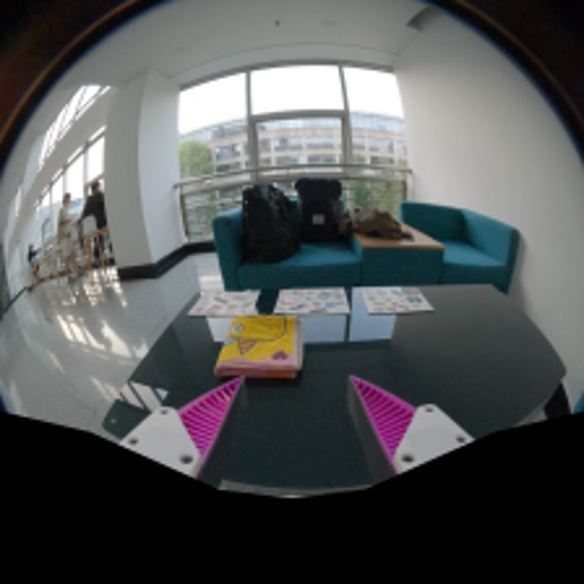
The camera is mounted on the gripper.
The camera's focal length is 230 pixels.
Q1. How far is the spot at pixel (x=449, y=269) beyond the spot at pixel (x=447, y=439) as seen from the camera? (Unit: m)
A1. 0.918 m

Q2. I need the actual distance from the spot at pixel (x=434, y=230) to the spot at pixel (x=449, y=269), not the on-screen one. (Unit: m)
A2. 0.644 m

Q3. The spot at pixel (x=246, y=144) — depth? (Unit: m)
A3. 2.621 m

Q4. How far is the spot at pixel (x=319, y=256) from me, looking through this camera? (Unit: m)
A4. 1.150 m

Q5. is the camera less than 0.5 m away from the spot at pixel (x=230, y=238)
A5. no

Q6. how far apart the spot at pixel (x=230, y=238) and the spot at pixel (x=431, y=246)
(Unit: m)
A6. 0.980 m

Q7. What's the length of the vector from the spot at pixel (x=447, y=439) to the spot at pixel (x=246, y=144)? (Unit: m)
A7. 3.369 m

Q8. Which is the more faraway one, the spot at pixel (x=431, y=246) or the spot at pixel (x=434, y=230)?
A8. the spot at pixel (x=434, y=230)

